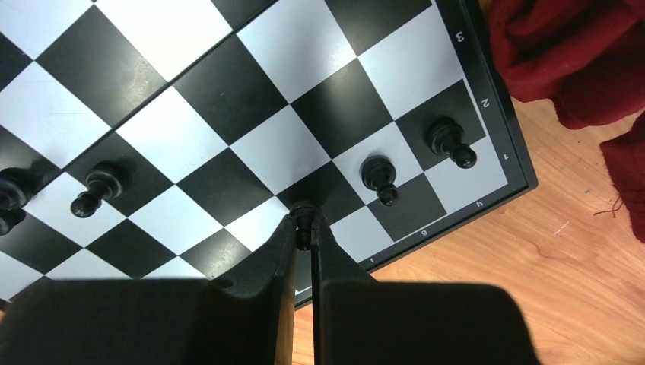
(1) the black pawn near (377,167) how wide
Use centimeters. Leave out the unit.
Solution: 1.4
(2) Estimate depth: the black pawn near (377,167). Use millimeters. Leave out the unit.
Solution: 146
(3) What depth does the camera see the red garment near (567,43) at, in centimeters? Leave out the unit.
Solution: 10.4
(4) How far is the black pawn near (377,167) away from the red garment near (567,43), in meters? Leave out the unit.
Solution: 0.078
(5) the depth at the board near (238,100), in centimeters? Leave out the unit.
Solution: 12.8
